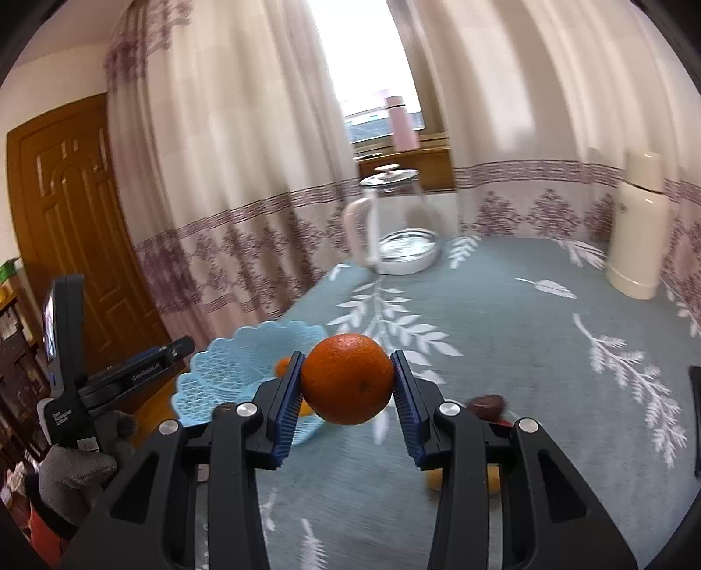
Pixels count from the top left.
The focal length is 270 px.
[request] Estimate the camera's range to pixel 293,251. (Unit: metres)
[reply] Around 0.874 m.
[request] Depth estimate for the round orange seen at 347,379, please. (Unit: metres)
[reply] Its depth is about 0.095 m.
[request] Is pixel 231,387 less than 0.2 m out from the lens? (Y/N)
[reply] N
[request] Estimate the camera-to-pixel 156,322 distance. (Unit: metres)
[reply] The camera is 1.480 m from pixel 156,322.
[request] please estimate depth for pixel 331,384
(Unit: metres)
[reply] Looks like 0.095 m.
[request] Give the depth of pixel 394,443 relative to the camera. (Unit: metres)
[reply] 0.233 m from the camera.
